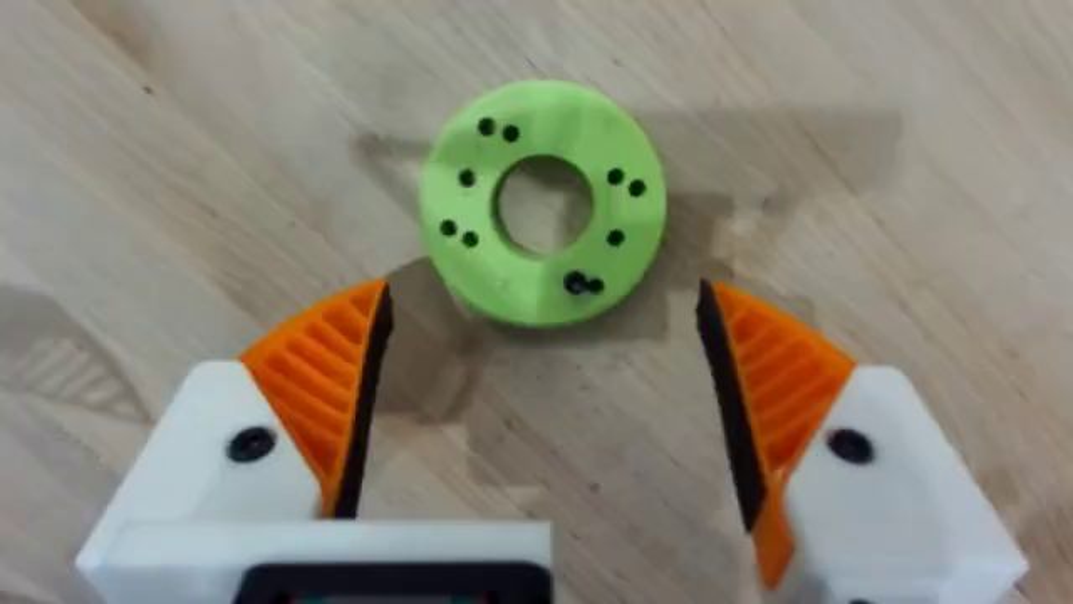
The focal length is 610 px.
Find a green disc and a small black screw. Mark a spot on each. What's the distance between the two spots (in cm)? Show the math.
Green disc: pixel (539, 118), depth ≈ 22.1 cm
Small black screw: pixel (252, 445), depth ≈ 13.9 cm
Gap in the image plane ≈ 11.7 cm
Depth gap = 22.1 - 13.9 = 8.2 cm
Straight-line distance = √(gap in the image plane² + depth gap²) = √(11.7² + 8.2²) = 14.3 cm
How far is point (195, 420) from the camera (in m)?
0.14
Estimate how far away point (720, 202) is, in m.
0.24
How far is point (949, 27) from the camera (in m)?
0.24
